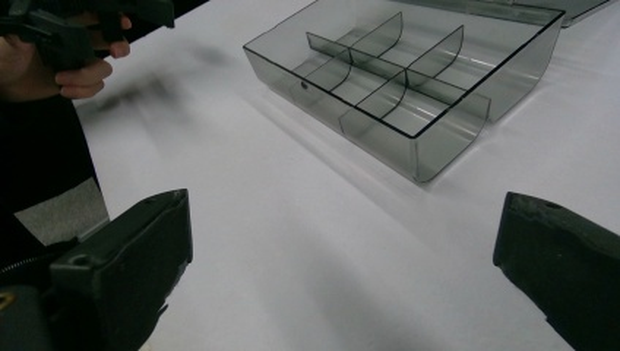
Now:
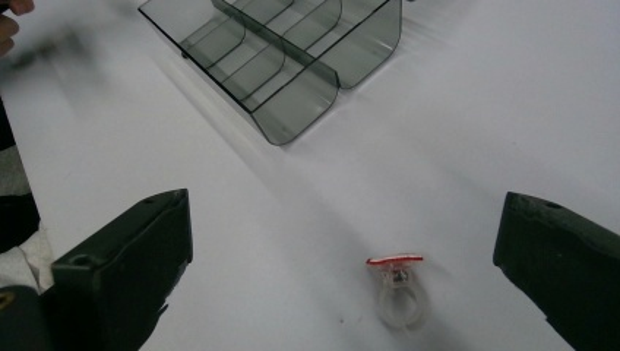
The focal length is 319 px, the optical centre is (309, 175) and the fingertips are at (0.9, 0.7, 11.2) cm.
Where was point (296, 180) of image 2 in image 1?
[449, 224]
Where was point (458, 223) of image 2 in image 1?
out of view
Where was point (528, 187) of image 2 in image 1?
out of view
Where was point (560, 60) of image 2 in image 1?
out of view
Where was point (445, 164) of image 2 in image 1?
out of view
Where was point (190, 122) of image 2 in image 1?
[297, 158]
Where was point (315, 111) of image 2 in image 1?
[460, 146]
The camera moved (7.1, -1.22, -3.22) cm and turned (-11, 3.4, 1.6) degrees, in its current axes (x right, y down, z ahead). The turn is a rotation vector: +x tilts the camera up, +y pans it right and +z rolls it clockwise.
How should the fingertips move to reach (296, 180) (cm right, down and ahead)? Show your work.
Same point in image 1: (449, 224)
Lens distortion: small
Corrected for the turn = (449, 224) rotated by (11, -3.4, -1.6) degrees = (426, 158)
Parallax in x = 426 - 296 = 130 px
Pixels from centre = 426 - 309 = 117 px
Depth = (focal length * move right - pixels from centre * move ahead) / parallax = (319 * 7.1 - 117 * (-3.22)) / 130 = (2264.9 - (-376.74)) / 130 = 2641.64 / 130 = 20.3 cm
Right of the camera = (x - centre x) * depth / focal length = (296 - 309) * 20.3 / 319 = -0.8 cm
Down from the camera = (y - centre y) * depth / focal length = (180 - 175) * 20.3 / 319 = 0.3 cm
From the fingertips = (right, down, depth) - fingertips = (-0.8, 0.3, 20.3) - (0.9, 0.7, 11.2) = (-1.7, -0.4, 9.1) cm
Between the fingers? no
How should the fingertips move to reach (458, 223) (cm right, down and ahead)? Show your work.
Same point in image 1: out of view, so can't triangulate
Estimated depth: about 16.4 cm
Right of the camera = (x - centre x) * depth / focal length = (458 - 309) * 16.4 / 319 = 7.7 cm
Down from the camera = (y - centre y) * depth / focal length = (223 - 175) * 16.4 / 319 = 2.5 cm
From the fingertips = (right, down, depth) - fingertips = (7.7, 2.5, 16.4) - (0.9, 0.7, 11.2) = (6.8, 1.8, 5.2) cm
Between the fingers? no
